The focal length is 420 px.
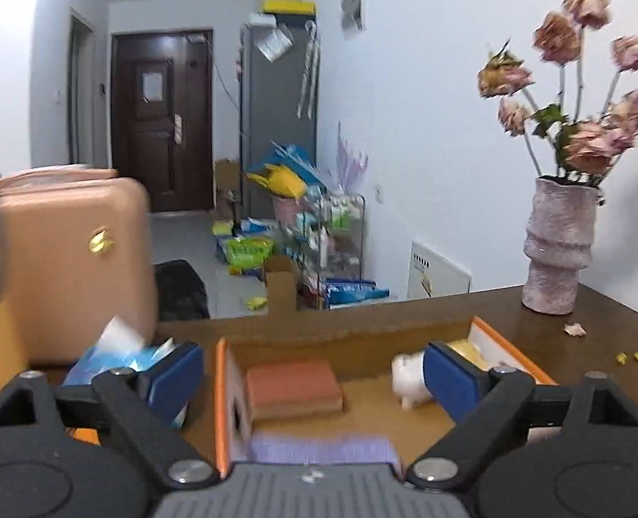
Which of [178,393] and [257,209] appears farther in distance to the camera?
[257,209]

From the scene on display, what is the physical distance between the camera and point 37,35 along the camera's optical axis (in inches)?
77.41

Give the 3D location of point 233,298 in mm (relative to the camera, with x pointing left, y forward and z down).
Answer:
(525, 2553, 248)

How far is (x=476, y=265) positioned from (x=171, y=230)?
3.355m

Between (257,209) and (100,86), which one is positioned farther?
(100,86)

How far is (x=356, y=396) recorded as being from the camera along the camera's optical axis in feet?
1.563

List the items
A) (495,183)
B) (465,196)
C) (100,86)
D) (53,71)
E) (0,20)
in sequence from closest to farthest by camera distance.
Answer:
(495,183), (465,196), (0,20), (53,71), (100,86)

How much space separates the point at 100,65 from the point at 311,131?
2.504 meters

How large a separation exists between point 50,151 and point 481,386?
10.399 ft

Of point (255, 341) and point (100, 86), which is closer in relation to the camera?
point (255, 341)

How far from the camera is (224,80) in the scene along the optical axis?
4.254m

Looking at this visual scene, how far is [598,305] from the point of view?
71.6cm

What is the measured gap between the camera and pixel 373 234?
211.6 centimetres

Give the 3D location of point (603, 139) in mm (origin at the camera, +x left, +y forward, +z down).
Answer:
(-379, 448, -156)

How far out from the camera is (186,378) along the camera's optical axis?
0.414 feet

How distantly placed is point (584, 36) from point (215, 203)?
423.4cm

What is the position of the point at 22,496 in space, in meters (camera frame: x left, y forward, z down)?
(0.044, 0.043, 0.036)

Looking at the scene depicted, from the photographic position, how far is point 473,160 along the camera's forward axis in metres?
1.248

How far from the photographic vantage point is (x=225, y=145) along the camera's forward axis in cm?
448.2

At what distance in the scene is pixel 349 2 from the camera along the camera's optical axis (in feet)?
6.844

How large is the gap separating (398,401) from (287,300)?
181.7 cm

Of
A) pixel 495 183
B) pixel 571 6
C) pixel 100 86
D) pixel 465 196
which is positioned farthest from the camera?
pixel 100 86

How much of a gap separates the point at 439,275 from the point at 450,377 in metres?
1.435
